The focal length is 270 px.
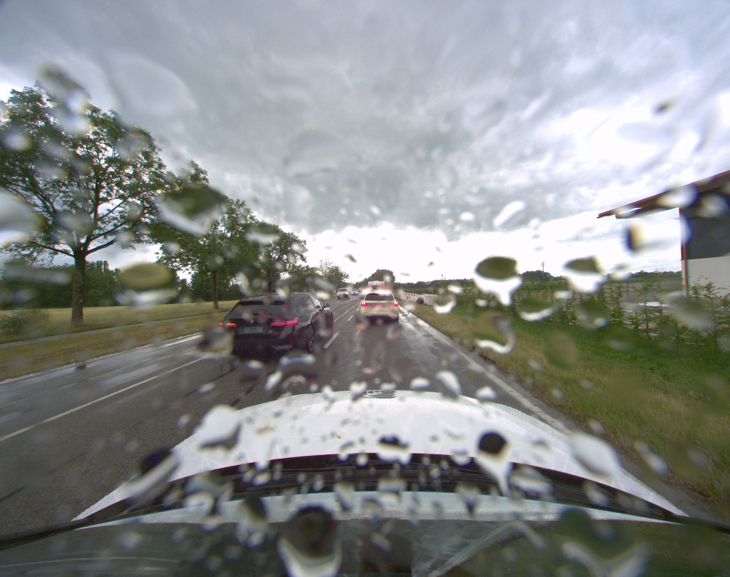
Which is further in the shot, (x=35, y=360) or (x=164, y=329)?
(x=164, y=329)

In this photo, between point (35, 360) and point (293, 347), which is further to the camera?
point (35, 360)

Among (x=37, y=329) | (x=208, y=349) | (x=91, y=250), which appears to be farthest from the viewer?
(x=91, y=250)

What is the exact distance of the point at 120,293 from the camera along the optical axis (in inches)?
3140

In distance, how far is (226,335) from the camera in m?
4.96

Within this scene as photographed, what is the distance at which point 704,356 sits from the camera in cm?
579

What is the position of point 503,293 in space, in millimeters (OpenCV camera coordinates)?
(7719, 350, 15783)

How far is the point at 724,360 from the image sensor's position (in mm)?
5477

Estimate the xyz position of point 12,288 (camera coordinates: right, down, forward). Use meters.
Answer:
(-99.69, 0.48, 76.20)

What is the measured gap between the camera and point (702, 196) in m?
19.5

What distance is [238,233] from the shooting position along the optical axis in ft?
106

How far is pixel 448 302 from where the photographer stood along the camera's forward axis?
2733 centimetres

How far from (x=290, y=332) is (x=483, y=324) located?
9.59m

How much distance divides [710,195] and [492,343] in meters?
25.3

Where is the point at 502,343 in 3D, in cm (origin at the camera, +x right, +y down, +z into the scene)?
(329, 140, 679)

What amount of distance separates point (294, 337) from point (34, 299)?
120m

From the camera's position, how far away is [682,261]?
20.9 metres

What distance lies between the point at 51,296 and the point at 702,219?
12696 cm

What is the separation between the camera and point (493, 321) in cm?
1388

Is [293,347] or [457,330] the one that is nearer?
[293,347]

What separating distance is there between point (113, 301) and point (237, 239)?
7655 centimetres

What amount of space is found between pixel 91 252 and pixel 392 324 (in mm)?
18544

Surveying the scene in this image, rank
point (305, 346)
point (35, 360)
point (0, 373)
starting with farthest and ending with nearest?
point (35, 360) > point (0, 373) > point (305, 346)
